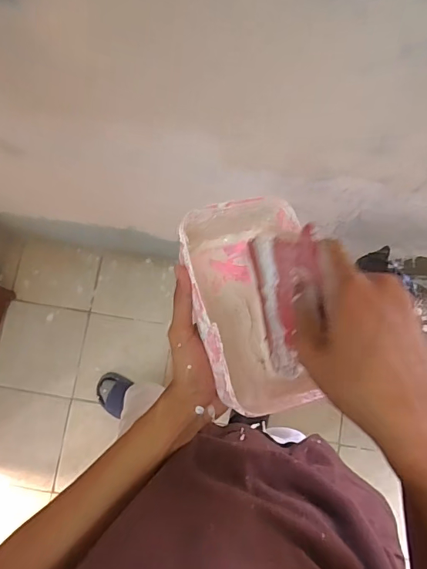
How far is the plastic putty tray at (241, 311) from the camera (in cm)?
41.8
